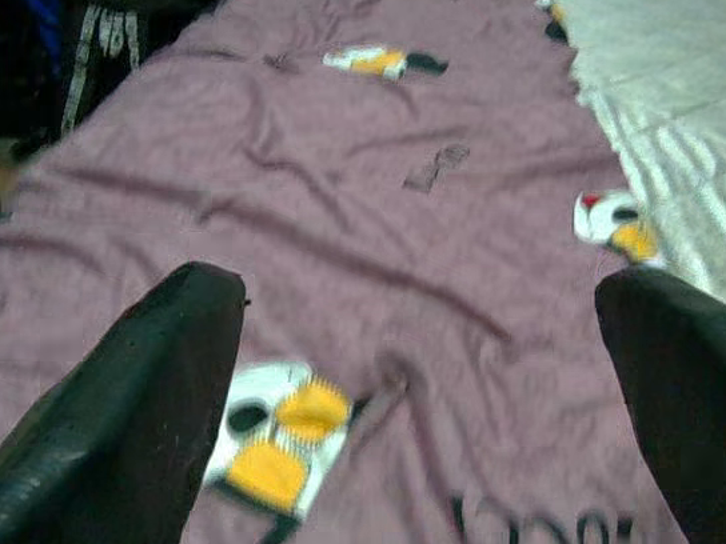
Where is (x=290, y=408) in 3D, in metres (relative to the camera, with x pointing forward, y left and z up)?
(0.273, 0.036, -0.067)

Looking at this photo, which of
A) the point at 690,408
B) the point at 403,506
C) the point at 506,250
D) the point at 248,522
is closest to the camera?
the point at 690,408

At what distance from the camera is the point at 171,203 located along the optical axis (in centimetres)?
39.5

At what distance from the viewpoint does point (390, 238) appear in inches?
15.02

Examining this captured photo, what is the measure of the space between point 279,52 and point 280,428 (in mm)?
482

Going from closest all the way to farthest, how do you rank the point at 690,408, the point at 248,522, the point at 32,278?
the point at 690,408
the point at 248,522
the point at 32,278

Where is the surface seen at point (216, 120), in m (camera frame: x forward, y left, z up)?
(0.489, 0.132, 0.137)

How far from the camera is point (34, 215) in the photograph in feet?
1.272

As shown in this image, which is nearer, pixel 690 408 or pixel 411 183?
pixel 690 408

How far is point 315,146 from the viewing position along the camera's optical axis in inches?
18.29

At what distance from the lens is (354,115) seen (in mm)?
507

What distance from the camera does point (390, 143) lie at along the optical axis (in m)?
0.480

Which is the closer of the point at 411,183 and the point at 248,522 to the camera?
the point at 248,522

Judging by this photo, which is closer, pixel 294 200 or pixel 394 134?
pixel 294 200

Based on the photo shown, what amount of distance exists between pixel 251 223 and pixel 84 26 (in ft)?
2.677

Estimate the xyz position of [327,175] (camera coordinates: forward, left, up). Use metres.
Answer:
(0.432, 0.028, 0.077)

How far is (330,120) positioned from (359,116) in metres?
0.029

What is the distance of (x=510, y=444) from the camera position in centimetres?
23.1

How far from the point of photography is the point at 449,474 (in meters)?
0.216

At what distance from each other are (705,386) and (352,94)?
510 millimetres

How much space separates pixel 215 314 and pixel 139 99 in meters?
0.502

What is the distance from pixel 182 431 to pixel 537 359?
228 millimetres

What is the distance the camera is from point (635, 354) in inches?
3.52
